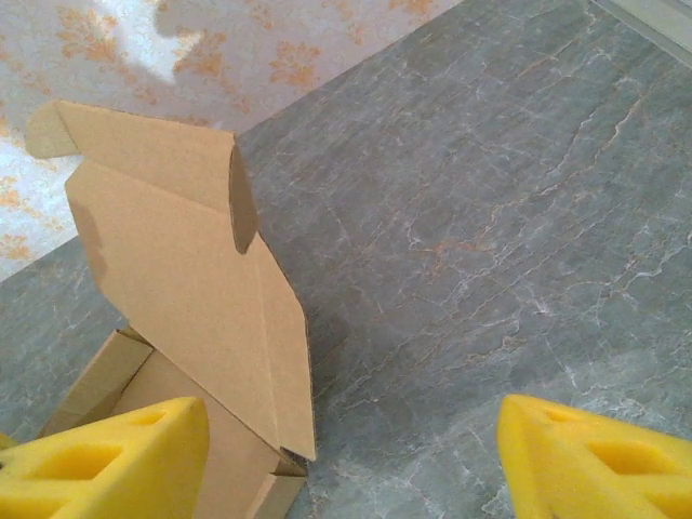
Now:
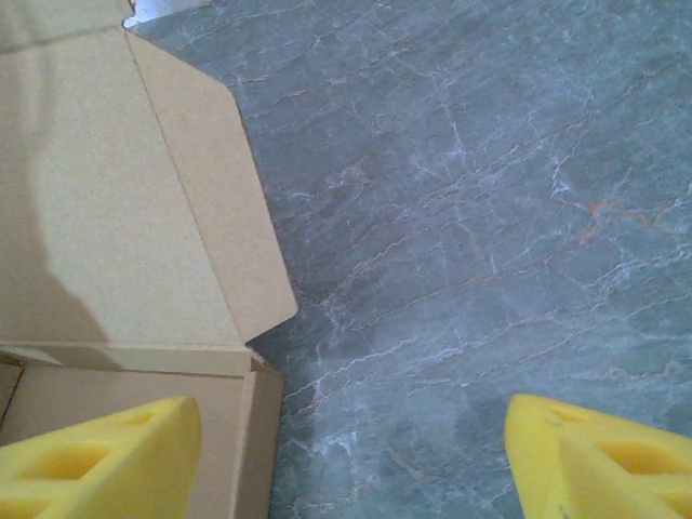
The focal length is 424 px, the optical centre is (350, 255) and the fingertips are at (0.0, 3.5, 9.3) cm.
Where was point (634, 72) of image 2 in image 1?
[444, 153]
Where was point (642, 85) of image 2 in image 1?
[450, 160]
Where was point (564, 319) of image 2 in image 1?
[433, 330]
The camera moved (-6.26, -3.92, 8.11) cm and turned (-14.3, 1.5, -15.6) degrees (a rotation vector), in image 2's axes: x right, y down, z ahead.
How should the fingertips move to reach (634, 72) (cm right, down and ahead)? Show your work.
Match in image 1: (444, 153)
Lens distortion: small
With the camera's turn undone = (444, 153) rotated by (14.3, -1.5, 15.6) degrees = (481, 65)
Parallax in x = 481 - 634 = -153 px
Pixels from centre = 481 - 350 = 131 px
Depth = (focal length · move right - pixels from centre · move ahead) / parallax = (424 · (-6.26) - 131 · 8.11) / (-153) = (-2654.24 - 1062.41) / (-153) = -3716.65 / (-153) = 24.3 cm
Right of the camera ≈ 16.5 cm
Down from the camera ≈ -10.6 cm
Offset = (right, down, depth) - fingertips = (16.5, -10.6, 24.3) - (0.0, 3.5, 9.3) = (16.5, -14.1, 15.0) cm
Between the fingers? no
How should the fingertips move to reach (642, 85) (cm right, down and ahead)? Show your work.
Match in image 1: (450, 160)
Lens distortion: small
With the camera's turn undone = (450, 160) rotated by (14.3, -1.5, 15.6) degrees = (485, 75)
Parallax in x = 485 - 642 = -157 px
Pixels from centre = 485 - 350 = 135 px
Depth = (focal length · move right - pixels from centre · move ahead) / parallax = (424 · (-6.26) - 135 · 8.11) / (-157) = (-2654.24 - 1094.85) / (-157) = -3749.09 / (-157) = 23.9 cm
Right of the camera ≈ 16.7 cm
Down from the camera ≈ -9.7 cm
Offset = (right, down, depth) - fingertips = (16.7, -9.7, 23.9) - (0.0, 3.5, 9.3) = (16.7, -13.2, 14.6) cm
Between the fingers? no
